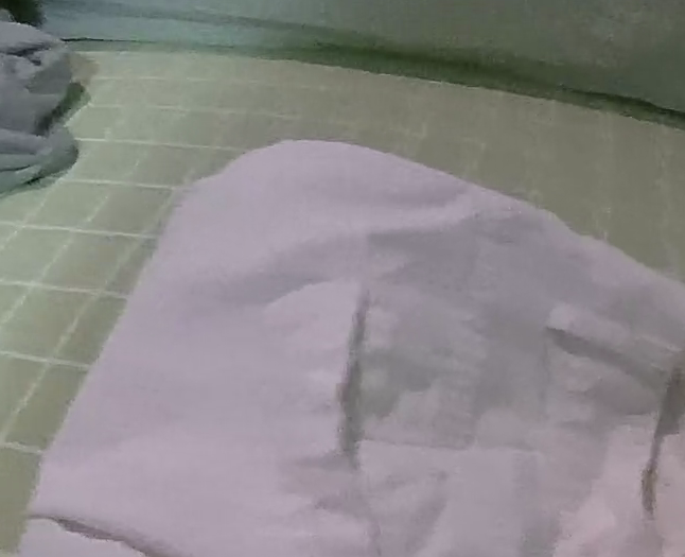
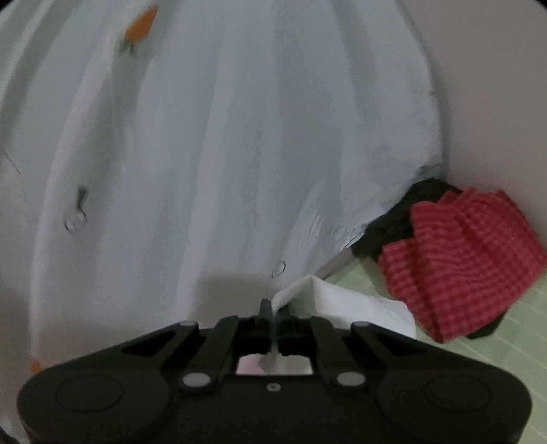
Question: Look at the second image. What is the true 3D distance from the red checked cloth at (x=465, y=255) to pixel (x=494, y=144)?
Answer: 19.6 cm.

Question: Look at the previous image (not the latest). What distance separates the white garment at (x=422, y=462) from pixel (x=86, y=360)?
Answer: 17.6 cm.

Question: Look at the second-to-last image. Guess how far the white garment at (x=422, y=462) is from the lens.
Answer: 22.1 cm.

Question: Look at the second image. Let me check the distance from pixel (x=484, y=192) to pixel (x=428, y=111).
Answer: 17.7 cm.

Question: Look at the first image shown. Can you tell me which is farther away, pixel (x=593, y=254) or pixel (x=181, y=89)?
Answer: Pixel (x=181, y=89).

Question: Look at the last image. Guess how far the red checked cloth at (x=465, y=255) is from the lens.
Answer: 30.3 cm.

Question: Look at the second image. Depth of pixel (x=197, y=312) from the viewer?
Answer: 33.3 cm.

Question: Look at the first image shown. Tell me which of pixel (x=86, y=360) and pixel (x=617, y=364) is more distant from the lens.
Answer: Pixel (x=86, y=360).

